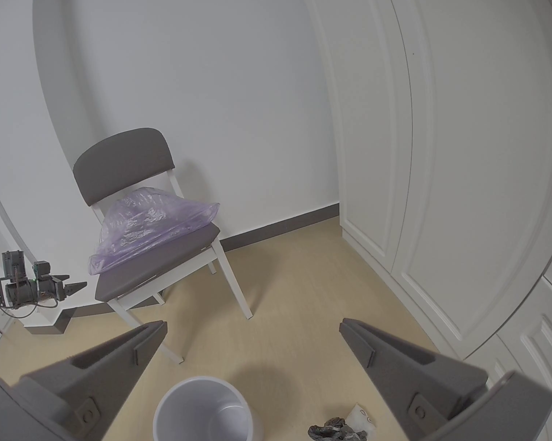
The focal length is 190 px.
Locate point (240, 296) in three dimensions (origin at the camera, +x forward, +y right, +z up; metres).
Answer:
(0.634, -0.124, -0.274)

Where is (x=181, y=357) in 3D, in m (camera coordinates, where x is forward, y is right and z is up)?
(0.550, -0.346, -0.522)

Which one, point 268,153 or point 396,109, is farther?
point 268,153

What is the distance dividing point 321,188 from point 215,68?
83.4 centimetres

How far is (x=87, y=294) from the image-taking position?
68.5cm

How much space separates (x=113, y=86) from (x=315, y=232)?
1314mm

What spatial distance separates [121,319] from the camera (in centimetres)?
72.6

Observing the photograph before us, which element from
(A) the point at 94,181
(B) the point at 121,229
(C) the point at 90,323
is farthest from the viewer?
(C) the point at 90,323

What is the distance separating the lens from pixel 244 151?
892mm

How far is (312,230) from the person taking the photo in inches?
44.76

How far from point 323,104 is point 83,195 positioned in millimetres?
1150

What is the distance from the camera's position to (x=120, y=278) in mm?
366

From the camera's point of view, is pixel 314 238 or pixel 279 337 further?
pixel 314 238

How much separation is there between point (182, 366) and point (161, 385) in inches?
4.50

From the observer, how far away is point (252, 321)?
686 millimetres

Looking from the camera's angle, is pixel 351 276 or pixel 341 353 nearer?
pixel 341 353

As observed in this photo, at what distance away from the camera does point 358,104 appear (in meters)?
0.550

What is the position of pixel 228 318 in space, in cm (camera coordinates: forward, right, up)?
(71.1, -19.4, -41.2)

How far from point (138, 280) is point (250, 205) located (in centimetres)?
72.3

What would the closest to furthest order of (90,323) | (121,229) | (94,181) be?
(121,229)
(94,181)
(90,323)

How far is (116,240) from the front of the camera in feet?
1.350

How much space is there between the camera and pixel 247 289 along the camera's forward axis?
0.838 m

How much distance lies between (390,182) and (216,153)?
741mm
